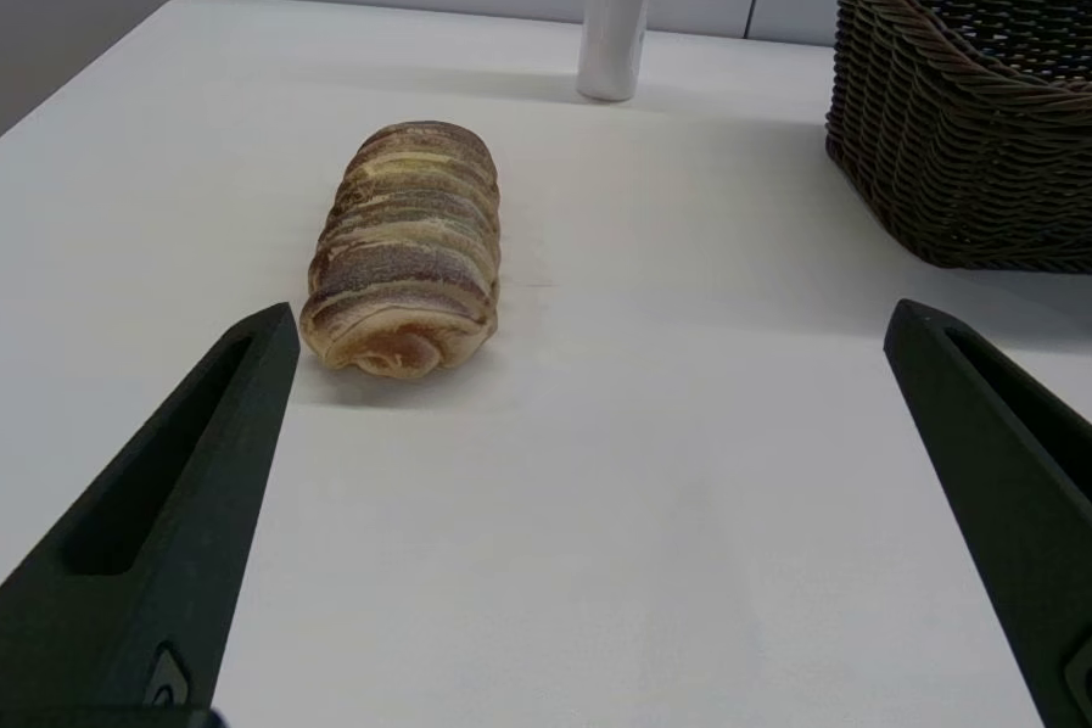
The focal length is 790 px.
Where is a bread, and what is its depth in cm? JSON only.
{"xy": [399, 319], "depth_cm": 25.9}
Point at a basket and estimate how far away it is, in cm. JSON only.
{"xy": [1070, 108], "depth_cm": 27.9}
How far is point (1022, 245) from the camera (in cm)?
35.3
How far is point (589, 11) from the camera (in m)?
0.461
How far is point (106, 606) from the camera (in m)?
0.069
